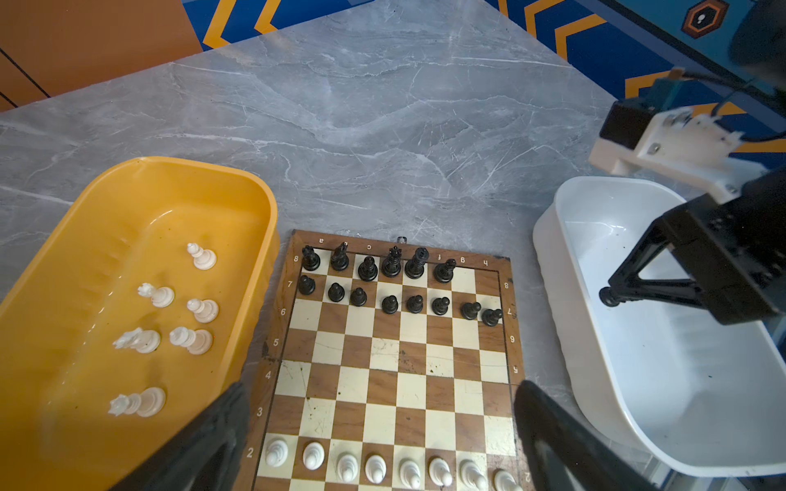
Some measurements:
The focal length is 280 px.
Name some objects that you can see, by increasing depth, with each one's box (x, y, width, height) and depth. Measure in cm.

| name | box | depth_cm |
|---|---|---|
| white chess piece | [429, 457, 24, 30] | 20.6 |
| white chess piece | [365, 455, 21, 29] | 20.9 |
| white chess piece | [108, 387, 58, 30] | 21.8 |
| white chess piece | [113, 327, 47, 27] | 23.4 |
| white chess piece | [169, 326, 44, 29] | 23.9 |
| wooden chessboard | [234, 231, 297, 260] | 24.4 |
| white chess piece | [187, 298, 32, 25] | 25.1 |
| white chess piece | [138, 283, 37, 25] | 25.4 |
| yellow plastic bin | [0, 157, 280, 334] | 25.8 |
| white chess piece | [187, 243, 30, 27] | 27.1 |

